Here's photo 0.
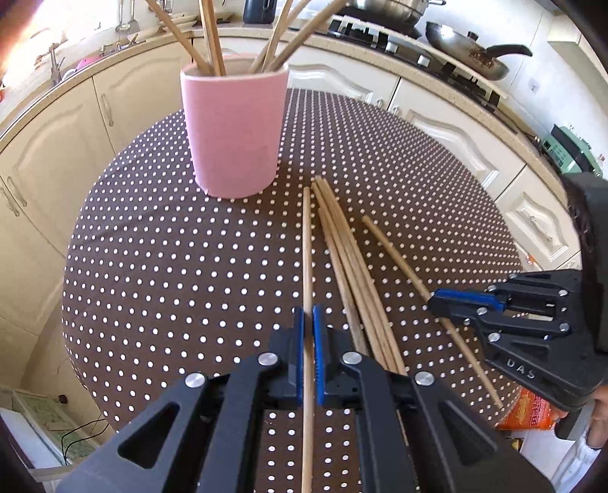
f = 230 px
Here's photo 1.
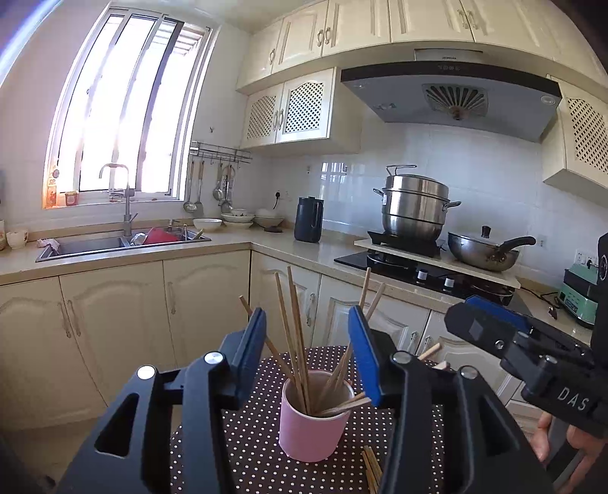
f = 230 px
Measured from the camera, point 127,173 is 33.6 inches away.
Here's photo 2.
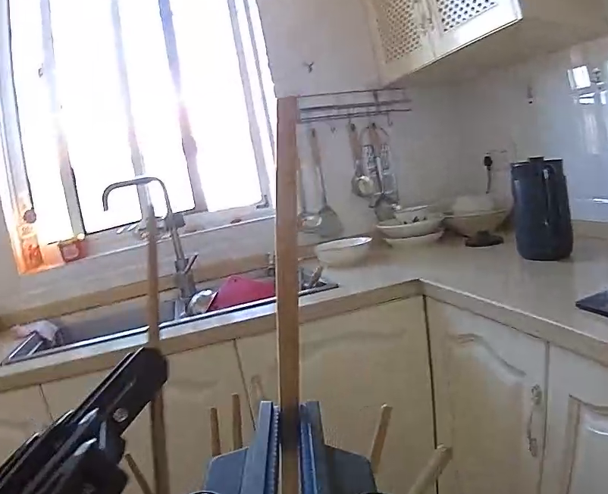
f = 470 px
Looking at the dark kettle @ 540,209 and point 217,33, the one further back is point 217,33.
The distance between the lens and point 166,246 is 54.6 inches.
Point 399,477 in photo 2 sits 41.0 inches from the camera.
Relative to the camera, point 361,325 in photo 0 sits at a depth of 6.6 inches.
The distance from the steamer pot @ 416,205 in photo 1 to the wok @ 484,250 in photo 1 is 12.1 inches.
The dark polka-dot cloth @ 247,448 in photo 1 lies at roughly 8.7 inches from the camera.
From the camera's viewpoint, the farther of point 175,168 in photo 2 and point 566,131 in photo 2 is point 175,168 in photo 2.
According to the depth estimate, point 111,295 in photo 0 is 5.4 inches from the camera.
